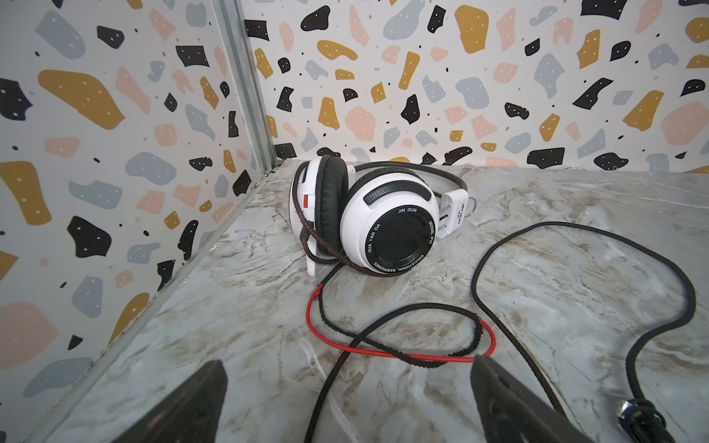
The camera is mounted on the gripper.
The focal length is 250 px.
Query: After a 0.3 metres push forward along its pointing axis, is the end effector still shy of the white-and-black over-ear headset seen at column 383, row 222?
a: No
b: Yes
Result: a
Query: Is the arm lined up on the white-and-black over-ear headset seen at column 383, row 222, give or take 0.014 metres?
a: Yes
b: No
Result: b
